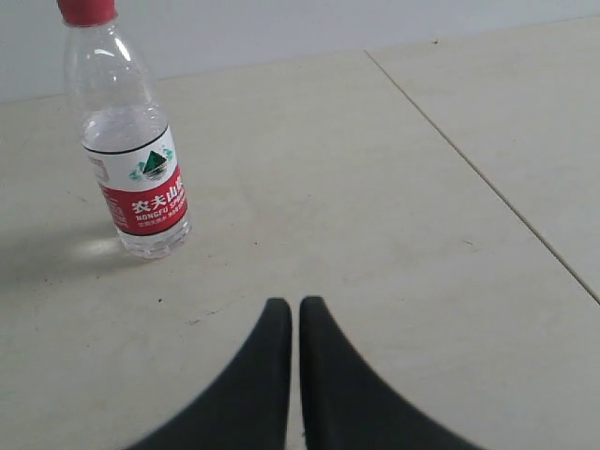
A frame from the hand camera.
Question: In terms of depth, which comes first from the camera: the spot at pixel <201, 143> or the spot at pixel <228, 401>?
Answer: spot at pixel <228, 401>

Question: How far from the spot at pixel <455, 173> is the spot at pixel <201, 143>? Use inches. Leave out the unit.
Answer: 11.4

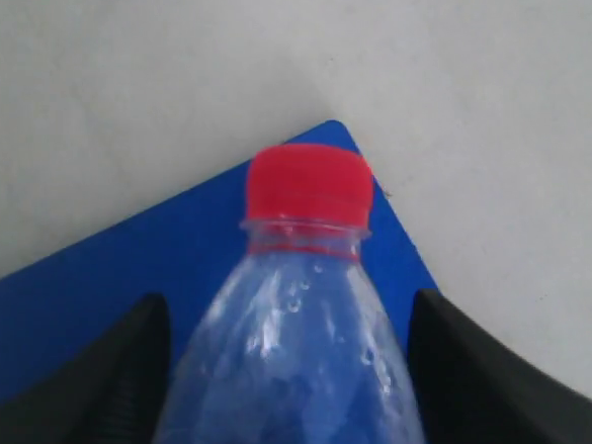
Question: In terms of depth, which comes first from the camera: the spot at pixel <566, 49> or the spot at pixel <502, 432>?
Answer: spot at pixel <502, 432>

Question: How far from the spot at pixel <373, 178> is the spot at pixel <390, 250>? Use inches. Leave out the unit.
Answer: 0.9

